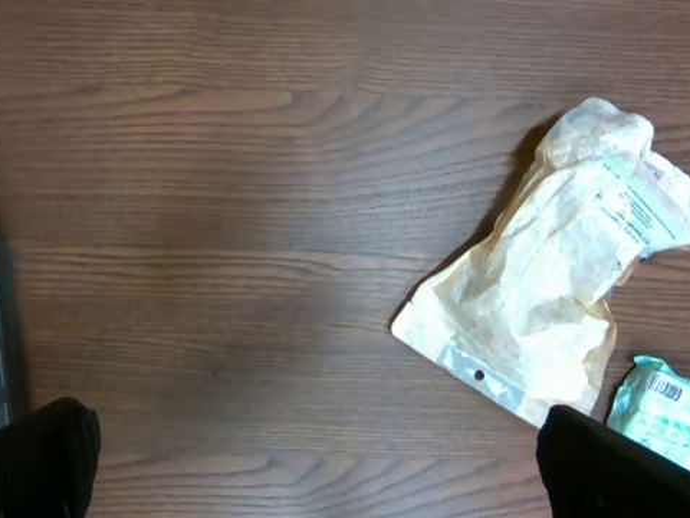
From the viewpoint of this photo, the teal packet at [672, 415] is 34.7 centimeters away.
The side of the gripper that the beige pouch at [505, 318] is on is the right.
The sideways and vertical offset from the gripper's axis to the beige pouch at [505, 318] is 13.6 centimeters right and 11.0 centimeters down.
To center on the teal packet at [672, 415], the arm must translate right.
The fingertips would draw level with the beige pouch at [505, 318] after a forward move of 20.8 centimeters.
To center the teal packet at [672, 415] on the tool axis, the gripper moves 27.0 centimeters right and 18.5 centimeters down.
